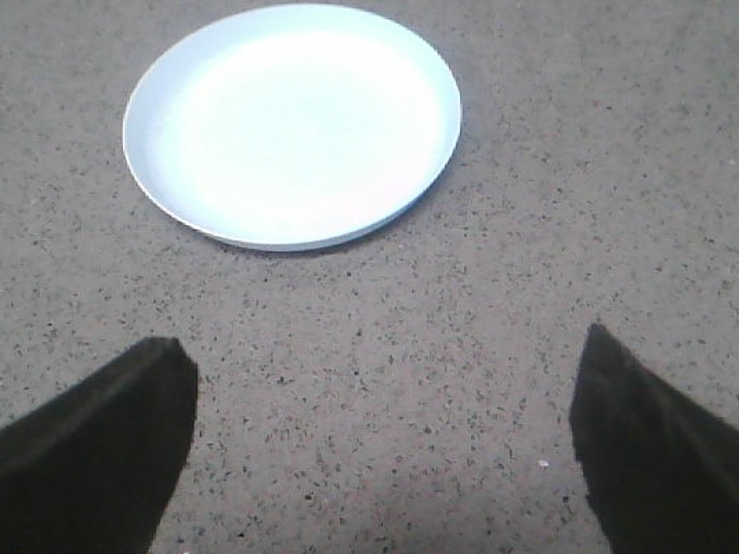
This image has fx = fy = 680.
- camera distance difference the spot at pixel <264, 154> vs the spot at pixel <705, 498> (cm): 30
- sensor-to-spot at pixel <362, 369> distance (cm): 31
- more distant of the spot at pixel <728, 539> / the spot at pixel <243, 209>: spot at pixel <243, 209>
- distance camera to the spot at pixel <26, 271> (cm): 34
- the spot at pixel <82, 404> depth value (cm): 9
